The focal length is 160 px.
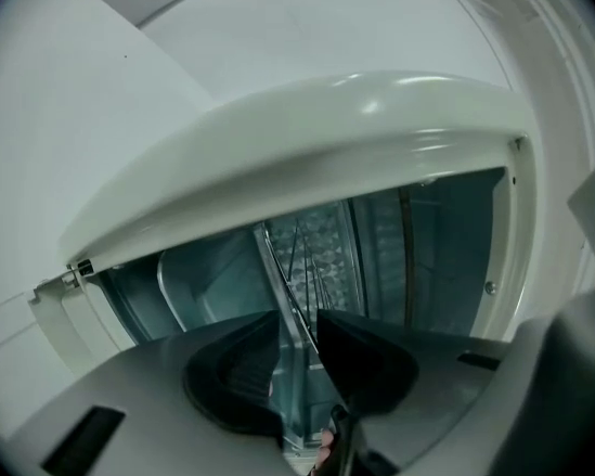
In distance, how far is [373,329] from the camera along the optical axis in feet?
0.23

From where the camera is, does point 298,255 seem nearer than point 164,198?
No

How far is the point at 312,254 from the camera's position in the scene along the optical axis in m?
0.30

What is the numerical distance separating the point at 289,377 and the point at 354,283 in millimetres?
226

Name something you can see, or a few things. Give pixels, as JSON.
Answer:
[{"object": "thin silver wire rack", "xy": [301, 252]}]

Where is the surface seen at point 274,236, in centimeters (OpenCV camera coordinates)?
(-4.2, -0.2, 29.7)

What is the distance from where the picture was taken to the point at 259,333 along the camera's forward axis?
7.6 centimetres

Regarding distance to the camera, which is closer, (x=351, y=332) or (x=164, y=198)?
(x=164, y=198)

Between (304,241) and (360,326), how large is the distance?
230 millimetres

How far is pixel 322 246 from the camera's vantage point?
11.84 inches

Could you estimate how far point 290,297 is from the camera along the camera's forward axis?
328 mm

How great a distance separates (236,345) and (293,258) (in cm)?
25.1

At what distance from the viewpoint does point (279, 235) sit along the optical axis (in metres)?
0.30

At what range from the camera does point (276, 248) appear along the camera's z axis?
11.92 inches

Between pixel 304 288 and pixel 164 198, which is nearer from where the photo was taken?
pixel 164 198

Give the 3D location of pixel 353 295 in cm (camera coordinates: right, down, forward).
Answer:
(11.9, 12.2, 32.7)

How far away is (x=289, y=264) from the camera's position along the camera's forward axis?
0.31 meters

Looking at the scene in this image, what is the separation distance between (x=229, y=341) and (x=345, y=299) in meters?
0.31
